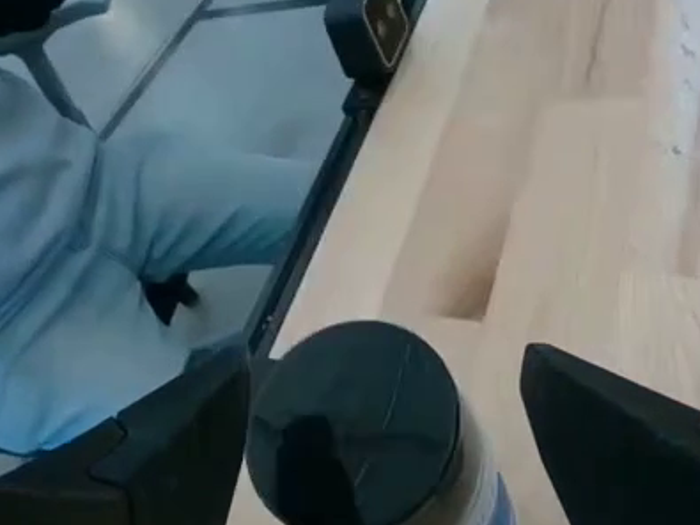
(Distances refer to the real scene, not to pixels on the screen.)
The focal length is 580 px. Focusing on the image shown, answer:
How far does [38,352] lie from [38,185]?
0.171 m

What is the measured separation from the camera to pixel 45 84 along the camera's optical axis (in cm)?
92.0

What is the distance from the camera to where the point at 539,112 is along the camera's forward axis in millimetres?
293

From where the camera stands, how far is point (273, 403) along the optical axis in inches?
4.19

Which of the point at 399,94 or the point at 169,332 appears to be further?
the point at 169,332

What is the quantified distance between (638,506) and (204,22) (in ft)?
8.512

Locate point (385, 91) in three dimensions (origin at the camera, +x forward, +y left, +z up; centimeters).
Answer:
(34.3, -2.1, 10.1)

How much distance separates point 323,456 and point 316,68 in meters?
1.915

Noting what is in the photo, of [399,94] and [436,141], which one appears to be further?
[399,94]

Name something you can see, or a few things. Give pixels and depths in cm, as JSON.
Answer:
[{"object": "tiny bottle", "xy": [358, 435], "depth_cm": 10.0}]

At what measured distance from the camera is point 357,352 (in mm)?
108

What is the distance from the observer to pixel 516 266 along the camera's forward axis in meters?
0.247

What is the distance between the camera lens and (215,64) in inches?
84.07

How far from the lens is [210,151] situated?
2.350 feet

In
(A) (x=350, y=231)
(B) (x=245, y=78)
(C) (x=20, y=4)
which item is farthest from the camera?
(B) (x=245, y=78)

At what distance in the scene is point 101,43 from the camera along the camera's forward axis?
2.588 m

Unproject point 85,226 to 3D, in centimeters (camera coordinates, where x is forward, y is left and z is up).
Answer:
(61.4, 28.7, 3.9)

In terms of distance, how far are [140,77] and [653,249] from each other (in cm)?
239.0
